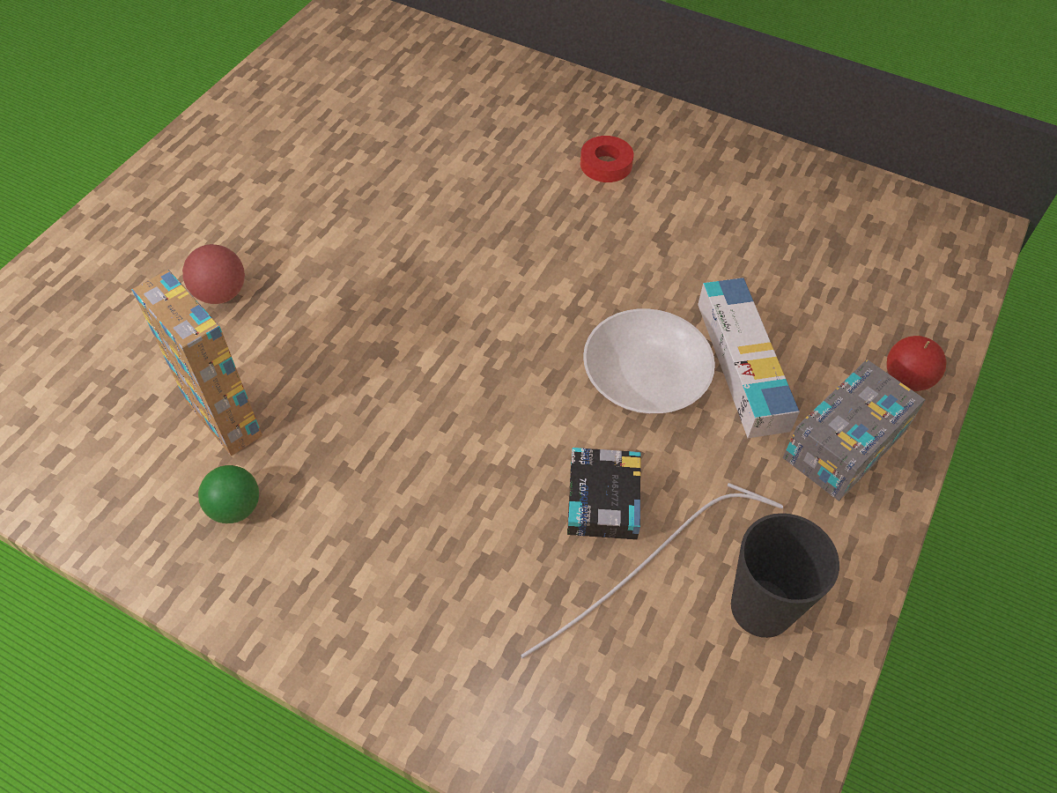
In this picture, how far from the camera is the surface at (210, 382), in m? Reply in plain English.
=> The z-distance from the camera to the surface at (210, 382) is 0.90 m.
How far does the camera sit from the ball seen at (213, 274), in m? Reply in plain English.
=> Relative to the camera, the ball seen at (213, 274) sits at a depth of 1.06 m.
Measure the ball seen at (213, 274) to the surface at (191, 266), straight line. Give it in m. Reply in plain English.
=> The segment joining the ball seen at (213, 274) and the surface at (191, 266) has a length of 0.03 m.
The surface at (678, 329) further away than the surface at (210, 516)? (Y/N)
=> Y
